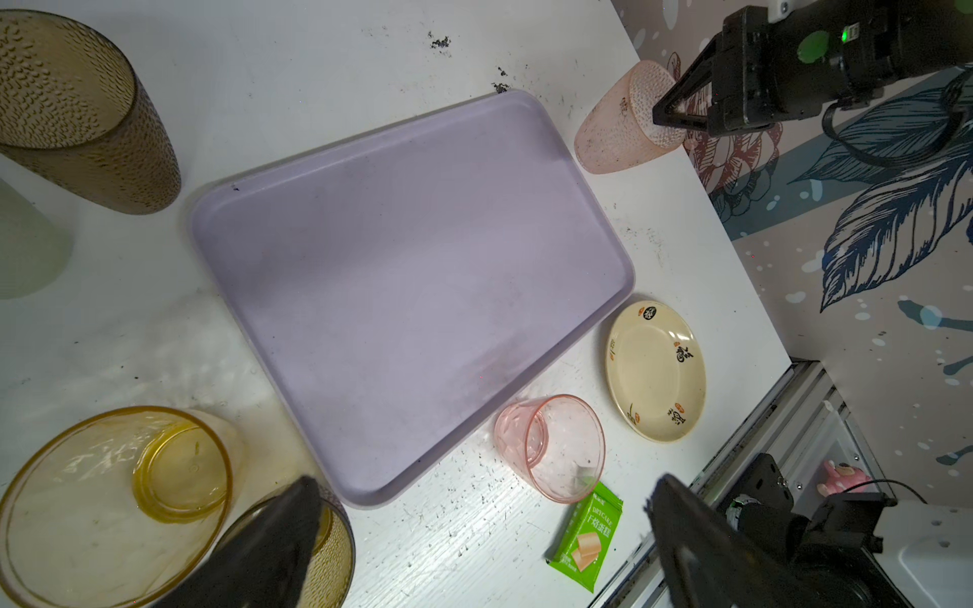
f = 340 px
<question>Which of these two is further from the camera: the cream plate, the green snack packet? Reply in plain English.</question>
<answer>That would be the cream plate.</answer>
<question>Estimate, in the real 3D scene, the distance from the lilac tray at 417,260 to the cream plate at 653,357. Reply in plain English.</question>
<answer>Best guess: 30.1 centimetres.</answer>
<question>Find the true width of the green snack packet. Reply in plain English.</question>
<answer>It measures about 4.4 centimetres.</answer>
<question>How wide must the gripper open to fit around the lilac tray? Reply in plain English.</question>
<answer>Around 27.3 centimetres across.</answer>
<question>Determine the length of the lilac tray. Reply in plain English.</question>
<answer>38.3 centimetres.</answer>
